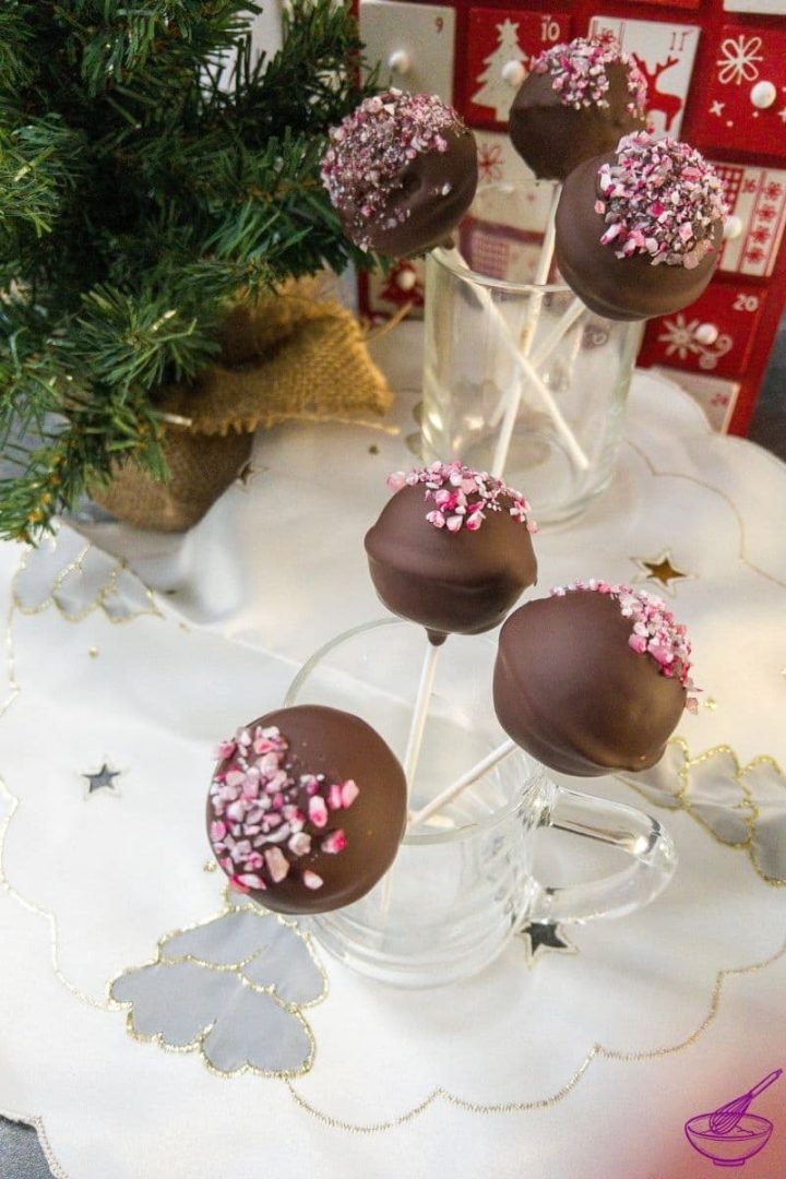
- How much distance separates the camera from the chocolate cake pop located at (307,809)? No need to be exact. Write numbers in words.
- Two hundred ninety-three millimetres
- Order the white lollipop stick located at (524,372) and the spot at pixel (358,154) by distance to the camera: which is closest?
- The spot at pixel (358,154)
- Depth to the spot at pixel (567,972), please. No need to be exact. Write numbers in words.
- Three hundred seventy-six millimetres
